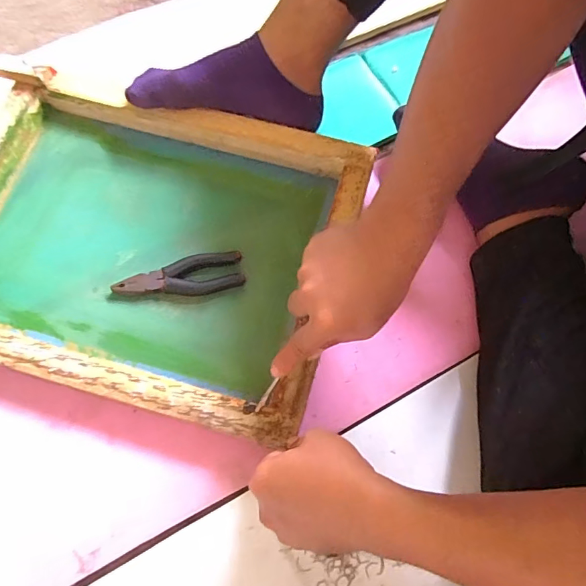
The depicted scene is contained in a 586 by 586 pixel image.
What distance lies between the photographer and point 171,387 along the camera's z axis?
0.433 meters

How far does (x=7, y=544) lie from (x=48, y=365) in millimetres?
170

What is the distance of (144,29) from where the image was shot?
0.697 m

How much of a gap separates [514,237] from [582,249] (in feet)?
0.207

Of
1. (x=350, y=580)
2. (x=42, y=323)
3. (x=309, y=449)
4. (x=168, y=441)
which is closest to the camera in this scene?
(x=309, y=449)

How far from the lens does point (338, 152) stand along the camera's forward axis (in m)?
0.551

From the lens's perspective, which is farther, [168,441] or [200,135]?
[200,135]

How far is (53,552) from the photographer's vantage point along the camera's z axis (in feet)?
1.286

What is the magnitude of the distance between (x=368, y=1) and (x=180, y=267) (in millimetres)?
348

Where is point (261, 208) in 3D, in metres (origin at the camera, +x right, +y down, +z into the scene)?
(-0.040, -0.104, 0.559)

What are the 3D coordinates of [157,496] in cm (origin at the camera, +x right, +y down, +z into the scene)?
(-13.1, 19.7, 41.7)

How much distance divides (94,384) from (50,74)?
0.402 meters

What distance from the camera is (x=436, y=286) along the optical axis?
20.04 inches

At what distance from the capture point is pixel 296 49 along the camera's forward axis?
524 millimetres

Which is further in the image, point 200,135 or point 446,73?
point 200,135

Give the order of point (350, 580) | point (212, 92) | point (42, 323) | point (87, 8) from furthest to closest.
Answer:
point (87, 8) > point (212, 92) > point (42, 323) > point (350, 580)

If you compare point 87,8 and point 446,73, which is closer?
point 446,73

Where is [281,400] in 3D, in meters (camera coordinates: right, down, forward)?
(-0.012, 0.106, 0.431)

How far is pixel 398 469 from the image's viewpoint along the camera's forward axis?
43.6cm

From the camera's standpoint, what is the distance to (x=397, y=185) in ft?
1.166

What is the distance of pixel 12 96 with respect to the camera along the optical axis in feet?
1.847

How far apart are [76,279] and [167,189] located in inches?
6.20

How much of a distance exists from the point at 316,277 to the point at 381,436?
194mm
